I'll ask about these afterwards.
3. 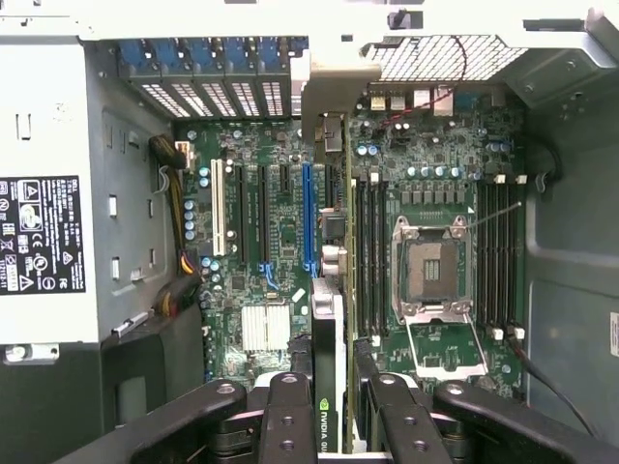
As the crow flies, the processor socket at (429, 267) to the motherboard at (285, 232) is 140 millimeters.
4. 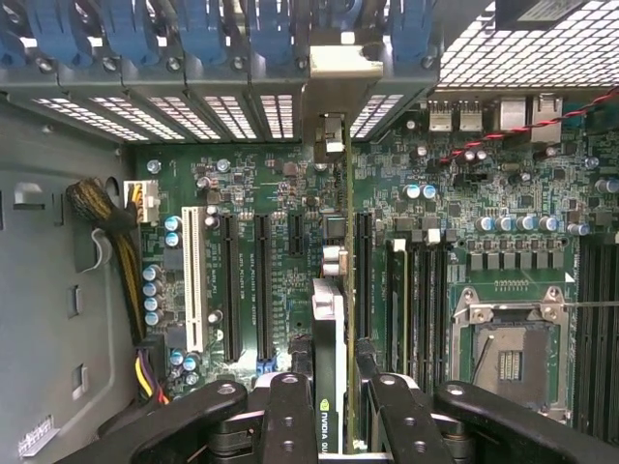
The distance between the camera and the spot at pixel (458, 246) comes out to 238 millimeters.
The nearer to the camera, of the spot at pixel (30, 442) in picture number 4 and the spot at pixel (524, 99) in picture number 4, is the spot at pixel (30, 442) in picture number 4.
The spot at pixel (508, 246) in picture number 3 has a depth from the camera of 361 millimeters.
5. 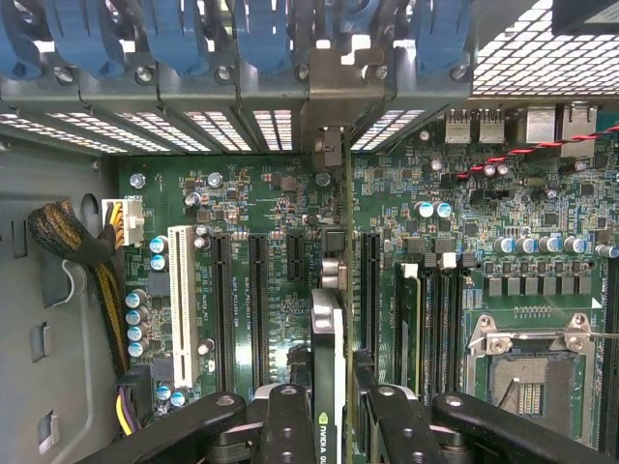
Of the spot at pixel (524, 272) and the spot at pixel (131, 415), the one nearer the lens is the spot at pixel (131, 415).
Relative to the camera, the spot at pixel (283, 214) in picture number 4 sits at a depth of 234 millimeters.
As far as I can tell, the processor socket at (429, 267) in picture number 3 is 359 millimeters from the camera.
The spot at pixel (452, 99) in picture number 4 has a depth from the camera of 211 millimeters.
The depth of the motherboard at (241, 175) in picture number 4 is 231 millimeters.
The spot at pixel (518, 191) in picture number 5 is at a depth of 213 millimeters.
